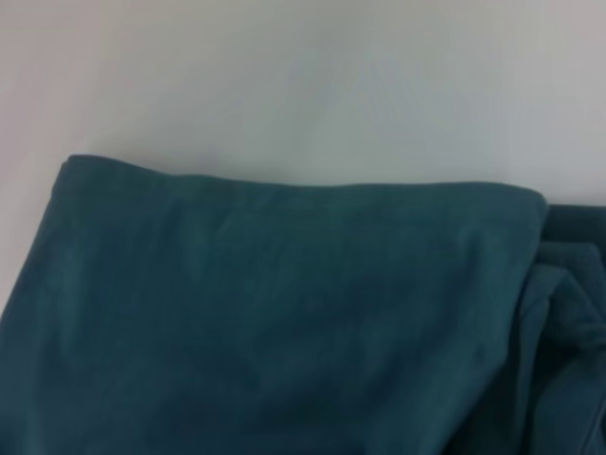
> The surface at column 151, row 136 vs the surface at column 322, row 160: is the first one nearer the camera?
No
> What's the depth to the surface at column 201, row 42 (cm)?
The surface at column 201, row 42 lies at roughly 34.4 centimetres from the camera.
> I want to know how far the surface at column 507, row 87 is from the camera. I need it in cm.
The camera's distance to the surface at column 507, row 87 comes out to 25.9 centimetres.
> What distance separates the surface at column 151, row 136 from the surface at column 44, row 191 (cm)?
The distance from the surface at column 151, row 136 to the surface at column 44, row 191 is 7.8 centimetres.
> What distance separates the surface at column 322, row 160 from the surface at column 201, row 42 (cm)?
Straight-line distance, the surface at column 322, row 160 to the surface at column 201, row 42: 12.2 centimetres.
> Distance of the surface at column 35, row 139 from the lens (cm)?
From where the picture was taken, the surface at column 35, row 139 is about 37.1 centimetres away.
